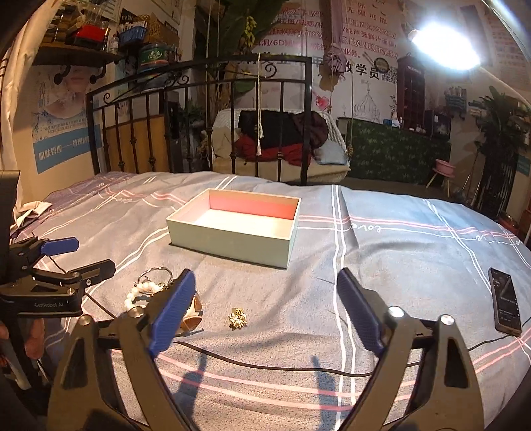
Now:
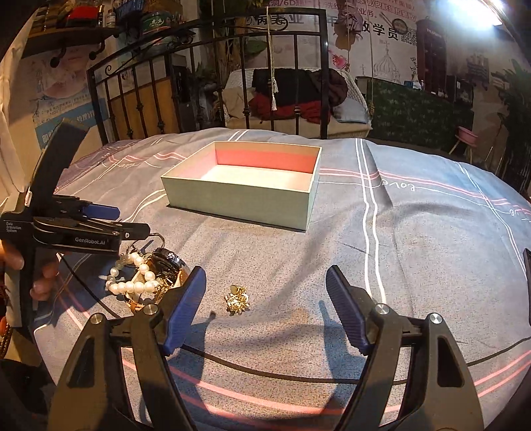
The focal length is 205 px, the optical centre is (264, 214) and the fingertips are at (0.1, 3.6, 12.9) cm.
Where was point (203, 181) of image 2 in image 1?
[203, 227]
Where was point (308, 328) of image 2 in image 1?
[291, 335]
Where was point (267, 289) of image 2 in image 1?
[259, 311]
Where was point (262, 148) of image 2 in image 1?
[249, 197]
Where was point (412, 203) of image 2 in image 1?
[376, 243]
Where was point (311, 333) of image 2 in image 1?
[293, 339]
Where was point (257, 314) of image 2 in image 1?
[253, 327]
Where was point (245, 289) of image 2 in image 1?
[243, 311]
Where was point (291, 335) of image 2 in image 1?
[279, 340]
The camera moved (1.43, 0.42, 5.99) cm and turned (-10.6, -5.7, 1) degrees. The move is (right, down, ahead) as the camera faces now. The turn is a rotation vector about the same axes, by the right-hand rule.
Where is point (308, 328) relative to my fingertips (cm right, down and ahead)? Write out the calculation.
In image 1: (291, 335)
Lens distortion: too large to triangulate
Depth by eye: about 11.8 cm
Right of the camera: about 2.9 cm
Down from the camera: about 7.5 cm
From the fingertips = (right, down, depth) - fingertips = (2.9, 7.5, 11.8) - (0.1, 3.6, 12.9) = (2.8, 3.9, -1.1) cm
Would closing now pinch that exact spot? no
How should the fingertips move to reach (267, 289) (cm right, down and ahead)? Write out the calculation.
In image 1: (259, 311)
Lens distortion: too large to triangulate
Depth by eye: about 15.5 cm
Right of the camera: about 0.2 cm
Down from the camera: about 6.0 cm
From the fingertips = (right, down, depth) - fingertips = (0.2, 6.0, 15.5) - (0.1, 3.6, 12.9) = (0.1, 2.4, 2.6) cm
Would closing now pinch that exact spot? no
